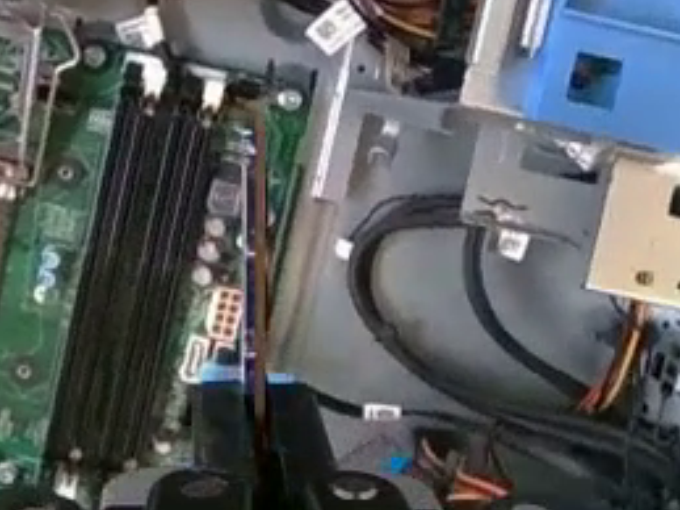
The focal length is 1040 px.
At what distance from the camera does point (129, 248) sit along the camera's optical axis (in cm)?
36.9

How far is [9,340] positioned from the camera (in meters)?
0.37

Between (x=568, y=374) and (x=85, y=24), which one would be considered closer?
(x=85, y=24)

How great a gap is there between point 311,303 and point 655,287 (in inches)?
6.89

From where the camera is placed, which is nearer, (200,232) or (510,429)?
(200,232)

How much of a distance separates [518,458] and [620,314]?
0.07m

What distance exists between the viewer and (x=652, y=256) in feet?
0.82

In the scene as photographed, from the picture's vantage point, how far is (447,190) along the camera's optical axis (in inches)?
15.83

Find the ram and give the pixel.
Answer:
[253,279]

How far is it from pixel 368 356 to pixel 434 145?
8.5 centimetres

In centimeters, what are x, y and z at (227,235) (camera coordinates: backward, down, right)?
(-37.5, -0.7, -4.1)

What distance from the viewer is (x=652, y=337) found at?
0.42 meters

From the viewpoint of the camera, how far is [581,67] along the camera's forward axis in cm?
23.7

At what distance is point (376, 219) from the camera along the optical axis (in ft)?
1.31

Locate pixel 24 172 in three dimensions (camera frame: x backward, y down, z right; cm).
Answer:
(-35.8, -2.9, -11.2)

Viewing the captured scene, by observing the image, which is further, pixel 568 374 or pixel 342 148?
pixel 568 374

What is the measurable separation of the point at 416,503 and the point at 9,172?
0.27 metres

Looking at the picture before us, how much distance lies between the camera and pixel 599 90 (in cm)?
23.7
